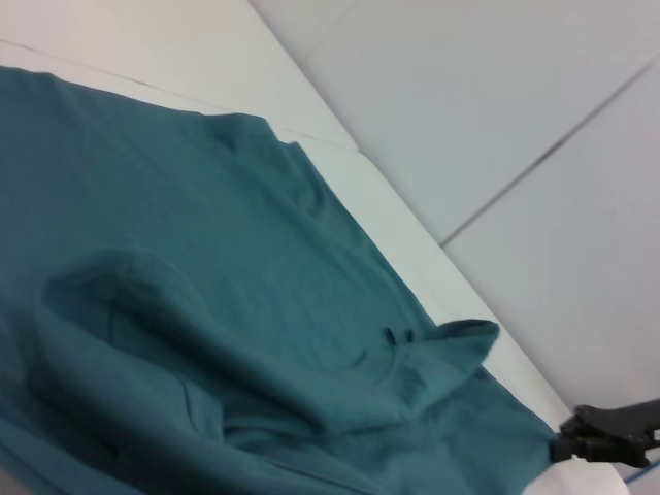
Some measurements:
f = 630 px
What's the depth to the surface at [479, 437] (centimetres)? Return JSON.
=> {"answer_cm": 54.1}
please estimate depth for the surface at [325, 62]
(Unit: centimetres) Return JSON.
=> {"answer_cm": 101.1}
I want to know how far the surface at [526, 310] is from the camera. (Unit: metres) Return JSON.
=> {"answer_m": 0.871}
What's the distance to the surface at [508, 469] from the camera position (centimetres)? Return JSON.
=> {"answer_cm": 53.3}
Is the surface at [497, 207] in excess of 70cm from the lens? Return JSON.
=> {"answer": true}
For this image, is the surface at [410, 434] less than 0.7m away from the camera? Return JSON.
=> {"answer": true}
